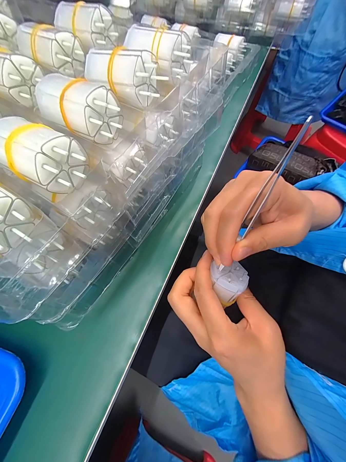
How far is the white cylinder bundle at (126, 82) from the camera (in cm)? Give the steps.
Edges: (84, 77), (157, 77)
Actual size ≈ 6.3 cm
Size in pixels = 157 − 84 = 73 px
Focal length ≈ 190 px
Distance = focal length × actual size / size in pixels = 190 × 6.3 / 73 = 16.4 cm
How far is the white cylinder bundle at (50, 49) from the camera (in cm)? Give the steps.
Edges: (16, 35), (84, 62)
Actual size ≈ 7.2 cm
Size in pixels = √((84 − 16)² + (62 − 35)²) = 73 px
Distance = focal length × actual size / size in pixels = 190 × 7.2 / 73 = 18.7 cm
